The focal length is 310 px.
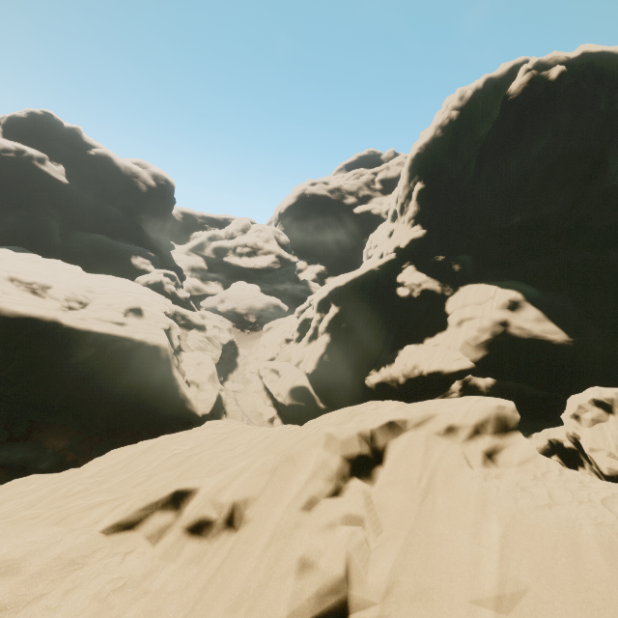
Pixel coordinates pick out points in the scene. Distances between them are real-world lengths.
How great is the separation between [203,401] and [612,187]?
47522 mm

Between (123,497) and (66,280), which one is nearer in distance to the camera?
(123,497)

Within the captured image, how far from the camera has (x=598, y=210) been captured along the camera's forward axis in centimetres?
3297

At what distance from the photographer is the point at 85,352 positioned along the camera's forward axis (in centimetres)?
2772

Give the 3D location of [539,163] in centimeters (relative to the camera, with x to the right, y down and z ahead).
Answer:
(2457, -1551, 3297)

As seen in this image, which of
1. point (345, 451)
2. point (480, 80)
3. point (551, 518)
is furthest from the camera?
point (480, 80)

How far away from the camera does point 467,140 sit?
117ft

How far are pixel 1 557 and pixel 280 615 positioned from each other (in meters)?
5.64

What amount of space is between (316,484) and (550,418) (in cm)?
2877

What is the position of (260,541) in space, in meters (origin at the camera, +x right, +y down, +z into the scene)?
(-1.02, 4.84, 6.44)

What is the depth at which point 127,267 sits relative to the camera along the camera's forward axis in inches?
2211

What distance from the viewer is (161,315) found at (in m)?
37.0

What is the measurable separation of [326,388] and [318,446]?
29183 mm

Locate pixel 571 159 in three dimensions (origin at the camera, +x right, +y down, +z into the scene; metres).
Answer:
(27.20, -15.48, 32.06)

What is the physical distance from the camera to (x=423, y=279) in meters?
33.4

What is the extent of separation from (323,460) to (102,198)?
77238 millimetres

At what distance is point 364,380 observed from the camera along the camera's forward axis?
103 feet

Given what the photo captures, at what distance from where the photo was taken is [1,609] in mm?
5520

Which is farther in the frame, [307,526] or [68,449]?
[68,449]

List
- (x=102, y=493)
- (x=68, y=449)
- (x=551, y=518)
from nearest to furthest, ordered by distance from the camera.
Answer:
(x=551, y=518) → (x=102, y=493) → (x=68, y=449)

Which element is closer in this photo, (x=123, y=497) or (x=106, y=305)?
(x=123, y=497)

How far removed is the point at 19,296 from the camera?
26.9m

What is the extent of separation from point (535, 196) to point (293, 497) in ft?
135
